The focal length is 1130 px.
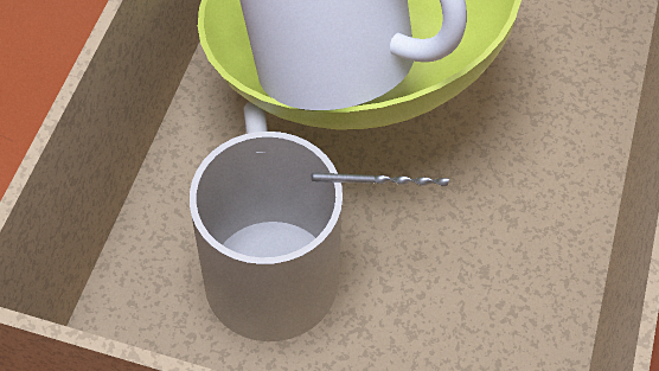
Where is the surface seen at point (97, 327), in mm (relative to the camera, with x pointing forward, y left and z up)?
(552, 112, -69)

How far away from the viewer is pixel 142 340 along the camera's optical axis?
54.9cm

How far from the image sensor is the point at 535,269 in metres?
0.571

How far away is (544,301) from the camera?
1.844 feet

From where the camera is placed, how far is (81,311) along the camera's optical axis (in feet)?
1.825

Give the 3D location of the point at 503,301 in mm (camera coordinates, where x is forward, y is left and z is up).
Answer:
(562, -87, -58)

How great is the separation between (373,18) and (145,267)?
18.6cm

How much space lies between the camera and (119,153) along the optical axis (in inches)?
21.98

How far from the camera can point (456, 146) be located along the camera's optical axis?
608mm

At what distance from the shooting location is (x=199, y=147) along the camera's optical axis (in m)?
0.605

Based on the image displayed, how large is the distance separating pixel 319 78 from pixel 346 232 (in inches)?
4.80

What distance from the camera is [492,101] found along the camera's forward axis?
62.3 centimetres

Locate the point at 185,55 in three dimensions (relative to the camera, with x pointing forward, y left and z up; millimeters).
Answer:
(622, 80, 72)

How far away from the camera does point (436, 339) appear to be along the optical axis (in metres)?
0.551
